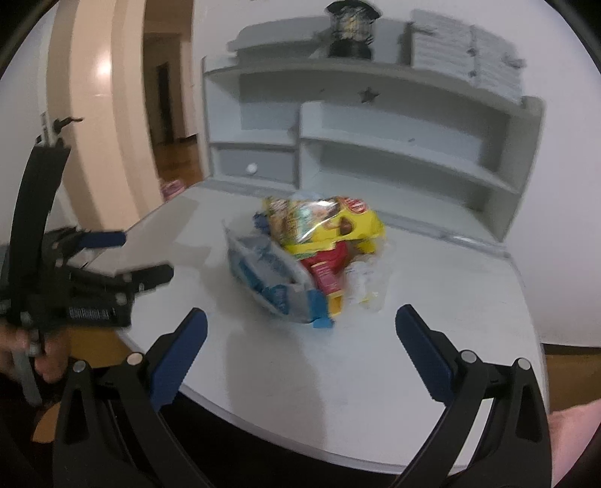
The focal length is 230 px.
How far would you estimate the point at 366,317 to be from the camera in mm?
257

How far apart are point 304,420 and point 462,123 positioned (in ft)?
2.063

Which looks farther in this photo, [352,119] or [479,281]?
[352,119]

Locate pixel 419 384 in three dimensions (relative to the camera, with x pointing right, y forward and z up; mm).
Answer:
(122, 185, -142)

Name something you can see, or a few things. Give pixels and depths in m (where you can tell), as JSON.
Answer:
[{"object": "yellow bag", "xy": [331, 222], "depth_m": 0.283}, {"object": "pouch", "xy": [271, 277], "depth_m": 0.237}, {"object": "lantern", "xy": [349, 36]}]

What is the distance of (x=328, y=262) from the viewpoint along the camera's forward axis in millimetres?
291

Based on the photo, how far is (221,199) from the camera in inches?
18.83

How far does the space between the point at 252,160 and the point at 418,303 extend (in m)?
0.471

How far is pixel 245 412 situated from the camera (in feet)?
0.552

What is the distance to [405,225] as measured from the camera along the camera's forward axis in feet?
1.346

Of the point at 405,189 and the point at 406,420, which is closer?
the point at 406,420

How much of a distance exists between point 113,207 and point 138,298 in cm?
118.7

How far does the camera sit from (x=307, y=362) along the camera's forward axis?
213mm

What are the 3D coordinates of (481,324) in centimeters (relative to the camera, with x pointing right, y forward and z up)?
(24.6, 23.2, -10.6)

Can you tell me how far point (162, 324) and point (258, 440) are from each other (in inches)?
6.92

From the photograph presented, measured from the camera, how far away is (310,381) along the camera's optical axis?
0.197 m

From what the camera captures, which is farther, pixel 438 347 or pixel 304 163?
pixel 304 163

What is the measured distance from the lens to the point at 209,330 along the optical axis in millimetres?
237
